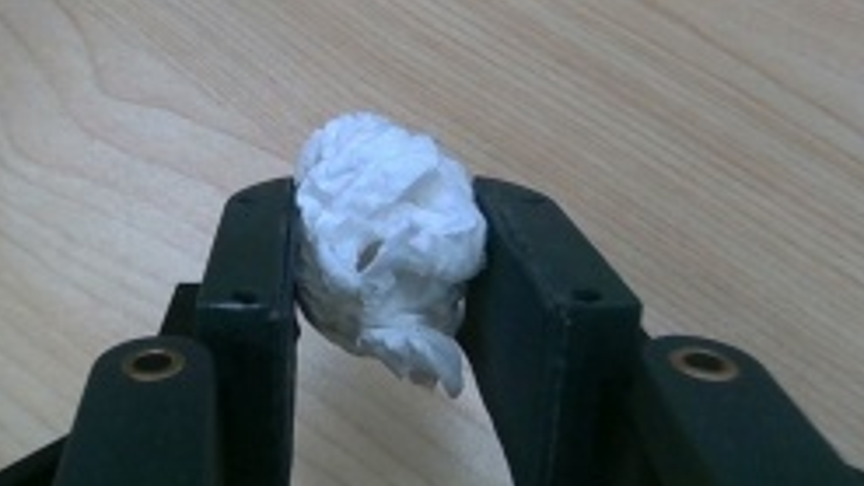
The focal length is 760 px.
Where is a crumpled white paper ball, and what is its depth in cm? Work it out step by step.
Position in the image: (386, 236)
Edges: (301, 236), (481, 266)
Size in pixels = √((481 - 301)² + (266 - 236)²) = 182 px
Physical size ≈ 2.1 cm
Depth = focal length × physical size / size in pixels = 760 × 2.1 / 182 = 8.8 cm
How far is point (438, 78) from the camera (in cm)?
18.7
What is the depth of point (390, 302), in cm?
8.7
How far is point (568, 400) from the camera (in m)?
0.074
